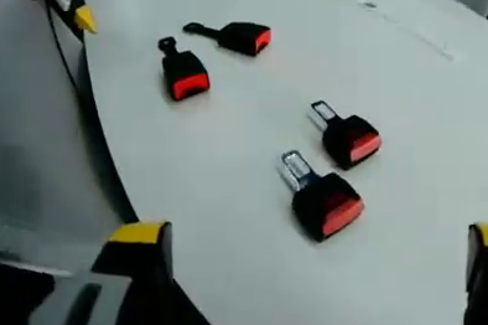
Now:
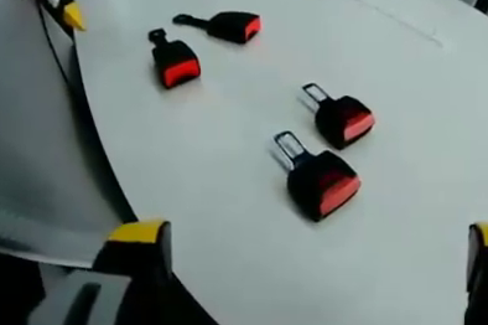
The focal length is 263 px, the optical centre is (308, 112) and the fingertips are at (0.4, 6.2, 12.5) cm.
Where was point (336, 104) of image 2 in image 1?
[344, 124]
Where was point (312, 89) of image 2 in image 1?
[321, 107]
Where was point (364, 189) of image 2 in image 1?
[368, 211]
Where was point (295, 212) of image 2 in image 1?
[299, 232]
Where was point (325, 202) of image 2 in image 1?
[328, 224]
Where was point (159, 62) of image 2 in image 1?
[168, 73]
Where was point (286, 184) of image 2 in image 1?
[291, 204]
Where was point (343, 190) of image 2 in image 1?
[347, 212]
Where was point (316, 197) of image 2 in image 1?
[320, 219]
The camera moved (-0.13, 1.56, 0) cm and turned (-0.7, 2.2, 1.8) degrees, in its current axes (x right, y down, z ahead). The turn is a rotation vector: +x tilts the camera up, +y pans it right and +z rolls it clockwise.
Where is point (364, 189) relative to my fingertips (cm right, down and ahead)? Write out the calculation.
In image 1: (368, 211)
Lens distortion: too large to triangulate
Depth ~ 23.6 cm
Right of the camera ~ 5.3 cm
Down from the camera ~ 7.2 cm
From the fingertips = (right, down, depth) - fingertips = (5.3, 7.2, 23.6) - (0.4, 6.2, 12.5) = (4.9, 1.0, 11.1) cm
Would the fingertips close on that exact spot? no
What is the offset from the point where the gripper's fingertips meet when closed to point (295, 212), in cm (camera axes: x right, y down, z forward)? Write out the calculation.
In image 1: (299, 232)
Lens distortion: too large to triangulate
Depth ~ 20.9 cm
Right of the camera ~ -1.1 cm
Down from the camera ~ 8.4 cm
From the fingertips = (right, down, depth) - fingertips = (-1.1, 8.4, 20.9) - (0.4, 6.2, 12.5) = (-1.5, 2.2, 8.4) cm
Would the fingertips close on that exact spot? no
